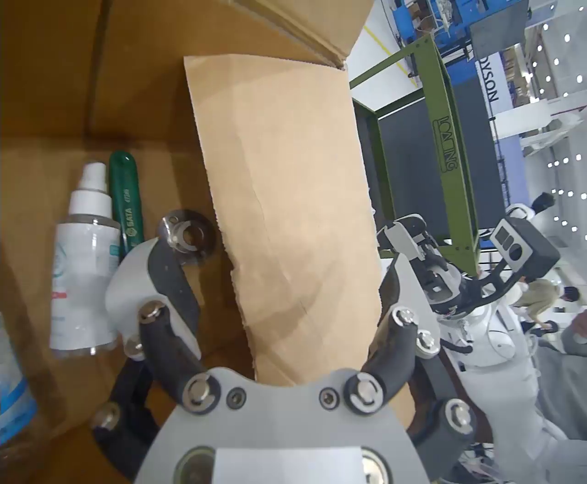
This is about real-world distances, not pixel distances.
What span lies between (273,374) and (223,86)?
0.641ft

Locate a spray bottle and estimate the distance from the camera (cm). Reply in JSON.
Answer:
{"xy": [85, 270], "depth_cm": 14.3}

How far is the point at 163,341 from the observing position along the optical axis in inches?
2.75

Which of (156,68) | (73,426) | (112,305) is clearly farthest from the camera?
(73,426)

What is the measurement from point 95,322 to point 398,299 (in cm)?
18.5

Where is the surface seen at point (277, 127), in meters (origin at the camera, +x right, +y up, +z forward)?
(-0.006, 0.083, 0.154)

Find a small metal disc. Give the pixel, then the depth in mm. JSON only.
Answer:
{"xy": [188, 235], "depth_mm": 221}

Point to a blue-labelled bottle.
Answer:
(13, 389)

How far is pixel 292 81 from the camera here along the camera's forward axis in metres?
0.157

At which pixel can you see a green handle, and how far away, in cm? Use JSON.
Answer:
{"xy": [125, 196], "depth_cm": 18.0}

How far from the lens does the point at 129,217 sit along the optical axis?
180 mm

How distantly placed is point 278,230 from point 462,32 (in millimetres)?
5132

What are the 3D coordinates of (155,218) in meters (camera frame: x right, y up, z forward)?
(-0.124, 0.025, 0.206)

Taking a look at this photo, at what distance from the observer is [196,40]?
0.115m

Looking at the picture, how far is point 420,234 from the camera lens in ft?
0.889

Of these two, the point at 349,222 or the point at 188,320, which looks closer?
the point at 188,320

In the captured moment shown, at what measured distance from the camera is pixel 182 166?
0.227 m

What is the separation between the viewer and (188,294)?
105 mm

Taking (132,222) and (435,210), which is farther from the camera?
(435,210)

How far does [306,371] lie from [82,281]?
16.8cm

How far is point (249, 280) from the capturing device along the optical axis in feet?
0.480
